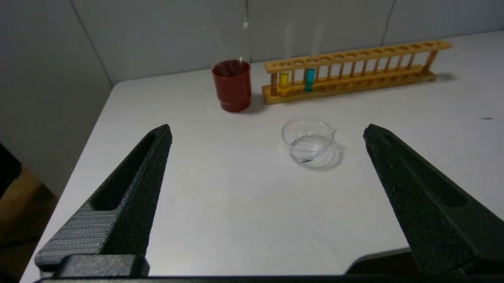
<question>How long does the wooden rack located at column 336, row 83 measure from end to end? Reply in plain English.</question>
<answer>In real life, the wooden rack located at column 336, row 83 is about 0.381m long.</answer>
<question>In the real world, how wide is the dark red cup located at column 230, row 71? Reply in plain English.</question>
<answer>Width-wise, the dark red cup located at column 230, row 71 comes in at 0.072m.</answer>
<question>With the gripper opened to 0.2m, will the wooden rack located at column 336, row 83 fit between the fingers?</question>
<answer>yes</answer>
<question>Need to know how long the dark red cup located at column 230, row 71 is before moving on. Reply in plain English.</question>
<answer>Along its longest axis, the dark red cup located at column 230, row 71 measures 0.113m.</answer>
